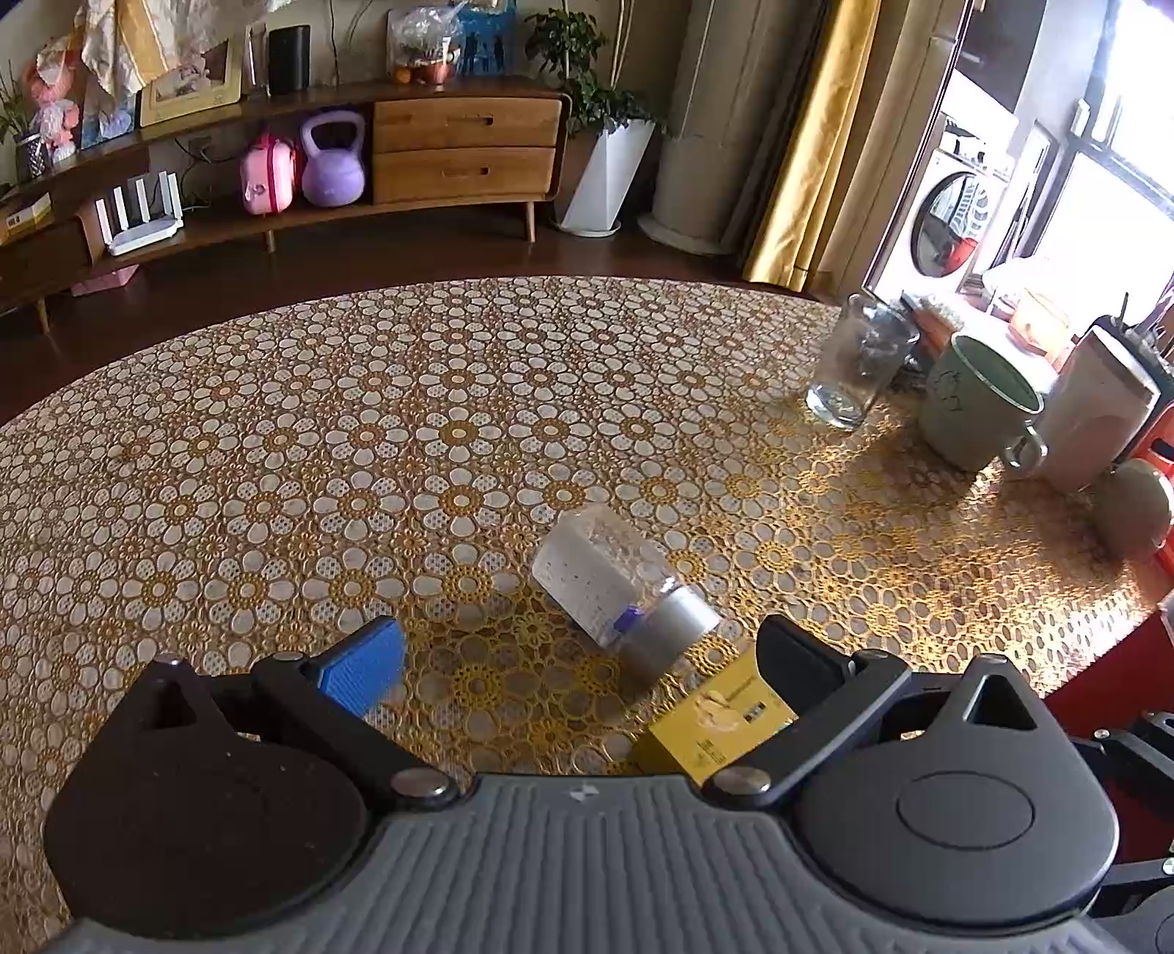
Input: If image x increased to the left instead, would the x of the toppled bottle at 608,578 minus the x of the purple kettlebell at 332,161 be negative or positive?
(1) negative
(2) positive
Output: 1
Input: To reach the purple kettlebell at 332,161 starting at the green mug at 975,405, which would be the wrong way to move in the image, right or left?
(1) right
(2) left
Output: 1
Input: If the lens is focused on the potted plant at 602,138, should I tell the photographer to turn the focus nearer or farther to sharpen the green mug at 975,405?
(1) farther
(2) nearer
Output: 2
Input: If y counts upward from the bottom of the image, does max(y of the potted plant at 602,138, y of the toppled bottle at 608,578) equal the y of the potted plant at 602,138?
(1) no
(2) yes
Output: 2
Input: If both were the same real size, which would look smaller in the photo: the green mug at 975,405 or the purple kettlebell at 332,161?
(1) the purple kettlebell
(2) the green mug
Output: 1
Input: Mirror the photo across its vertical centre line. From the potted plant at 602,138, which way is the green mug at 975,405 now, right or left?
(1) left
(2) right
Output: 1
